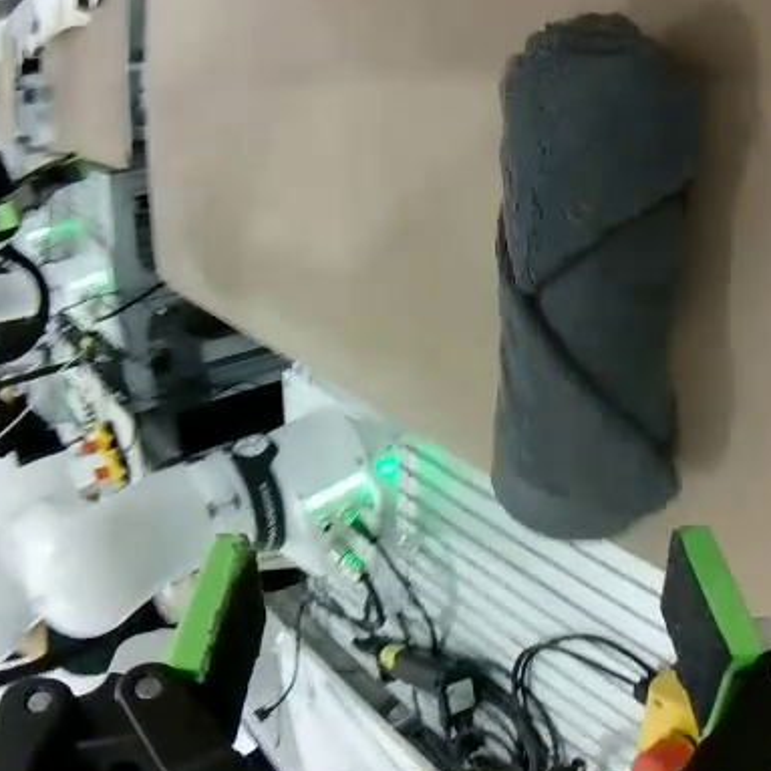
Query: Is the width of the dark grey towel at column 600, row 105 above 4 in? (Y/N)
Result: N
